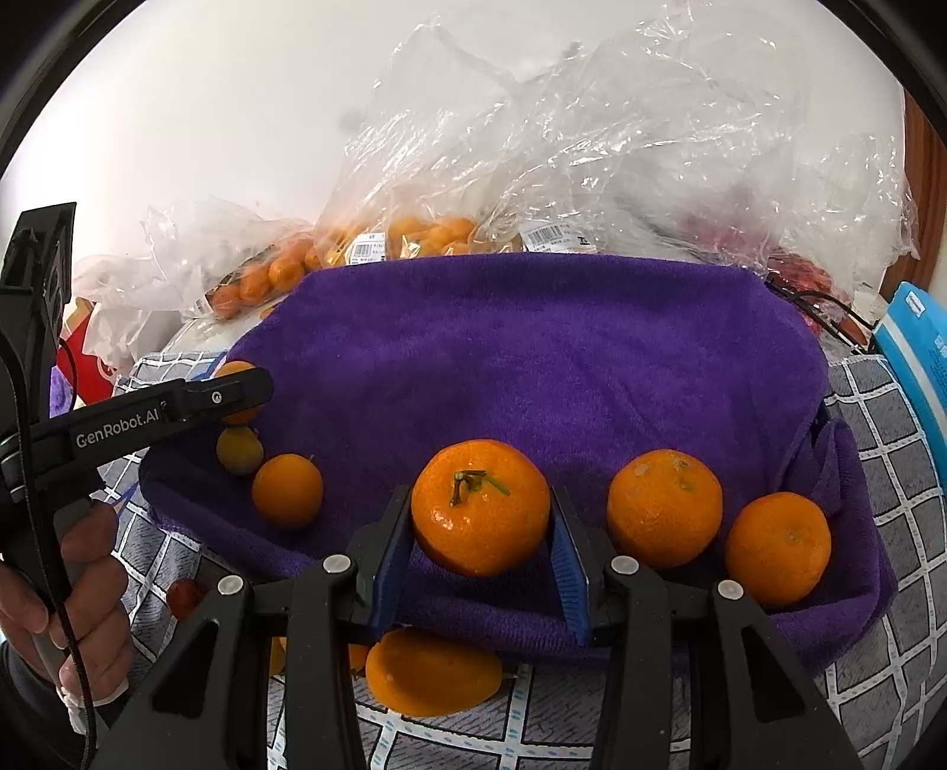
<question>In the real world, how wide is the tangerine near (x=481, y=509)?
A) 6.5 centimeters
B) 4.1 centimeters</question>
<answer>B</answer>
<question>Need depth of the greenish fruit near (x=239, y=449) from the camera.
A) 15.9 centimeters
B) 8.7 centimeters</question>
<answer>A</answer>
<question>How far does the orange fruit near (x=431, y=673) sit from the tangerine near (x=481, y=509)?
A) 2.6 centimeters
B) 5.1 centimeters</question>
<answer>B</answer>
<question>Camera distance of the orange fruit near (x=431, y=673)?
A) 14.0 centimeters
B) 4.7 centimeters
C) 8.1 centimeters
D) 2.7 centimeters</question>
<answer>C</answer>
